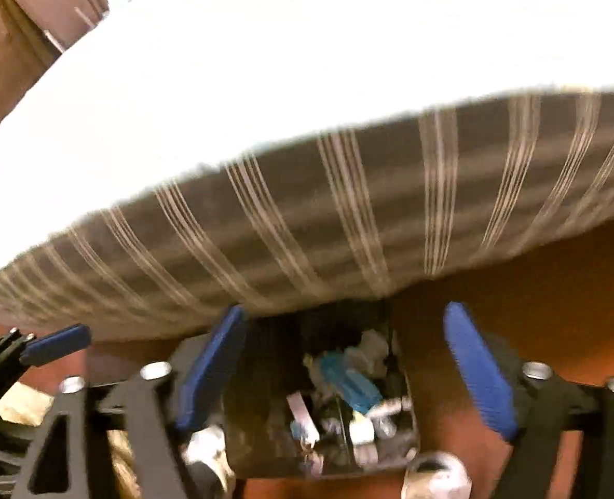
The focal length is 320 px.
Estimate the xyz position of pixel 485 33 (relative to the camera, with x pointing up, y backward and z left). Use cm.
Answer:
(7.7, -8.2, -6.2)

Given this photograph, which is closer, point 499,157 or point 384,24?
point 384,24

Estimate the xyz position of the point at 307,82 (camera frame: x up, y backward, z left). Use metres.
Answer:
(0.058, -0.101, 0.001)

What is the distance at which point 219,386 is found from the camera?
8.9 centimetres

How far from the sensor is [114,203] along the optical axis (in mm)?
133

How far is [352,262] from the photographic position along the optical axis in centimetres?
17.2

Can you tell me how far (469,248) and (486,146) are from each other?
0.277 feet

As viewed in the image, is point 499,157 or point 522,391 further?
point 499,157

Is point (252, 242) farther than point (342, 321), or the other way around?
point (342, 321)

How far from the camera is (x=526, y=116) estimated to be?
9.3 cm

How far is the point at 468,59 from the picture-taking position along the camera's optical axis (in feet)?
0.284

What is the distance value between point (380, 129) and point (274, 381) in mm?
451

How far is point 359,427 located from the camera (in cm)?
39.2

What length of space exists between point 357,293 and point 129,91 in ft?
0.596

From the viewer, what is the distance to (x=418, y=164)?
11.6 cm

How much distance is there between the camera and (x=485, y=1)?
0.078 metres

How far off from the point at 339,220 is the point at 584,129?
0.406 feet

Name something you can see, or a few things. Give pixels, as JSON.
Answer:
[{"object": "bin", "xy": [261, 429]}]
